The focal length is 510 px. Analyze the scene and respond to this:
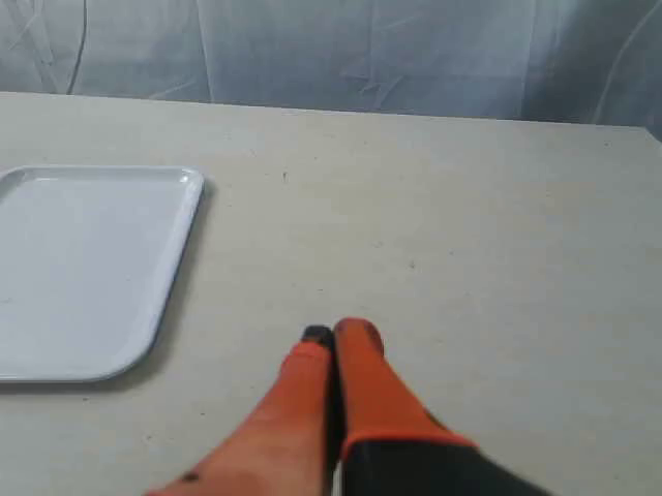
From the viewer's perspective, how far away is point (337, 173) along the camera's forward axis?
537 millimetres

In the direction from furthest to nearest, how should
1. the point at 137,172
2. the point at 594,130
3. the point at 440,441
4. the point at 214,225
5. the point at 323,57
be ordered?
the point at 323,57, the point at 594,130, the point at 137,172, the point at 214,225, the point at 440,441

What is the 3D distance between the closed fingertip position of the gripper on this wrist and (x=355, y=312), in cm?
25.4

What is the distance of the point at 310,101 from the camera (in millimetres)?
778

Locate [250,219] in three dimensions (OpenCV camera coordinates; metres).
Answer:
(-0.072, -0.007, 0.463)

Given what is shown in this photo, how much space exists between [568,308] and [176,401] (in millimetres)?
283

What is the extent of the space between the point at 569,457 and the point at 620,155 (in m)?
0.41

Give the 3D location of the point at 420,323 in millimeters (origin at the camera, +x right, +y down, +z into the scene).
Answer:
(65, 69, 365)

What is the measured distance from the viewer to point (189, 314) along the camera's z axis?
1.199 feet

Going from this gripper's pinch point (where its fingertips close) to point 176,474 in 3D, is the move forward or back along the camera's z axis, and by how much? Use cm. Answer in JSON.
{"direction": "forward", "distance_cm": 15.3}

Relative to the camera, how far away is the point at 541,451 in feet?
0.95

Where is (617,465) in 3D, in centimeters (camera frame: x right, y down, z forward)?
(15.9, 13.2, 28.5)

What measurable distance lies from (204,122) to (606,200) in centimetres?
45.6

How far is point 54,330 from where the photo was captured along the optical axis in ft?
1.14

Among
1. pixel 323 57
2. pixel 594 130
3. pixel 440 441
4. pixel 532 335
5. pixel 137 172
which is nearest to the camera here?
pixel 440 441

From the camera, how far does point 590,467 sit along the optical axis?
0.28 m

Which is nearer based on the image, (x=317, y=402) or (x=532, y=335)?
(x=317, y=402)

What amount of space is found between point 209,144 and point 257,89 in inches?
8.97

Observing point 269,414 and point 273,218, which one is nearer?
point 269,414

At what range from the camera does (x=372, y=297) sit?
38.6cm

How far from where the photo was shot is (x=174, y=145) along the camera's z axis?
577 millimetres

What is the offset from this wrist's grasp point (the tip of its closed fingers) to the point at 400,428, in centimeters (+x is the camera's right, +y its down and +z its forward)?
(0.9, -0.4, -4.6)

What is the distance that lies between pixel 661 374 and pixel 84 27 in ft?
2.67

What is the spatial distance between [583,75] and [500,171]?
11.17 inches

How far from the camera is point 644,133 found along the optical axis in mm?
631

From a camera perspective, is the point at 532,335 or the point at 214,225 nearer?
the point at 532,335

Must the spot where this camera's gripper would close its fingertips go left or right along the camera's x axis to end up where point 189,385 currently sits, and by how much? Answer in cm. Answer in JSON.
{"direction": "left", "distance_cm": 8.9}
